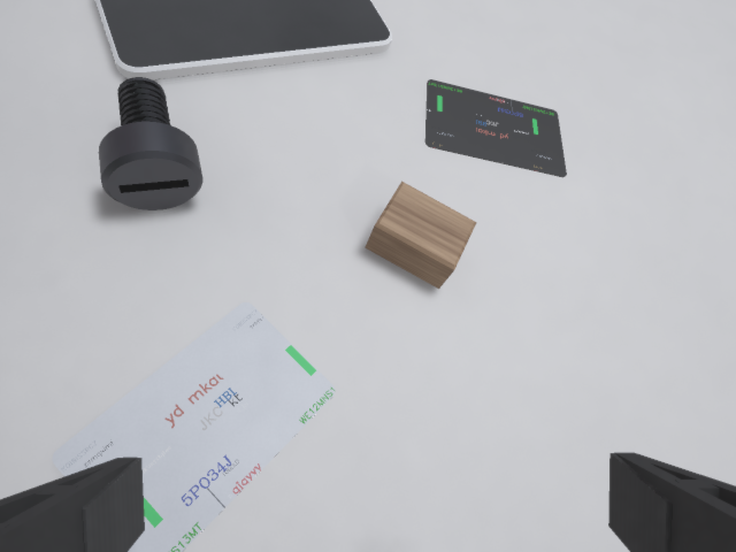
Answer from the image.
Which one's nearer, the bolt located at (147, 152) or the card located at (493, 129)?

the bolt

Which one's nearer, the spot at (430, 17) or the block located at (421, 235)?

the block located at (421, 235)

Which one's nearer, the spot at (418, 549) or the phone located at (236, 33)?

the spot at (418, 549)

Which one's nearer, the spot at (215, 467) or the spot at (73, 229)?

the spot at (215, 467)

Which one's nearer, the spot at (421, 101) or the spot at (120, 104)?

the spot at (120, 104)

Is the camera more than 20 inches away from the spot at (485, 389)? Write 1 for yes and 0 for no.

0

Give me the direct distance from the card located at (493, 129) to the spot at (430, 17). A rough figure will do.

4 inches

